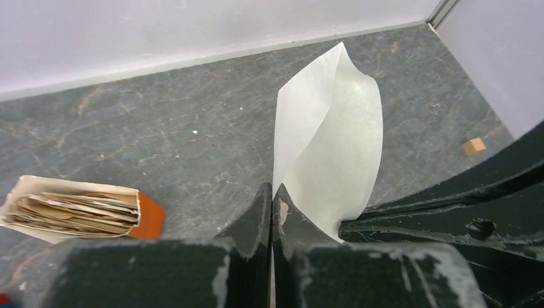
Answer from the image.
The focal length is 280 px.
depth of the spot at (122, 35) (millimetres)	485
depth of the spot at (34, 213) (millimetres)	304
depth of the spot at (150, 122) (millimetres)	501
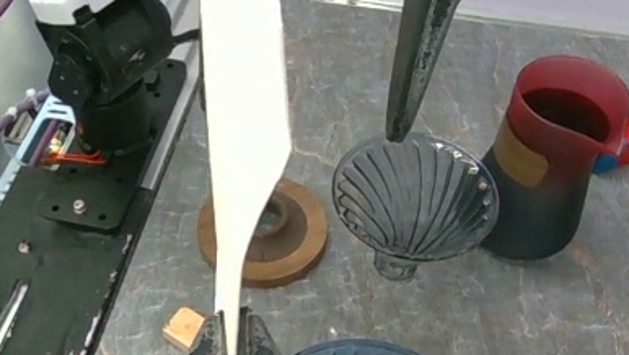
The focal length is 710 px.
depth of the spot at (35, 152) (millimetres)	592
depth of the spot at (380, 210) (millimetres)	522
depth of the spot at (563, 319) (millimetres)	517
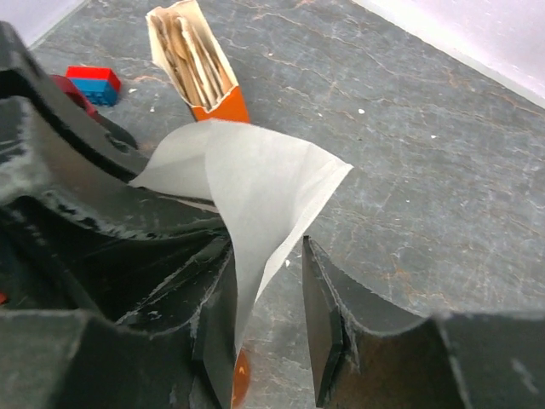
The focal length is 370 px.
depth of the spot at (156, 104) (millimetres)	519
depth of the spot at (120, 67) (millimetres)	544
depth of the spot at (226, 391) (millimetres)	102
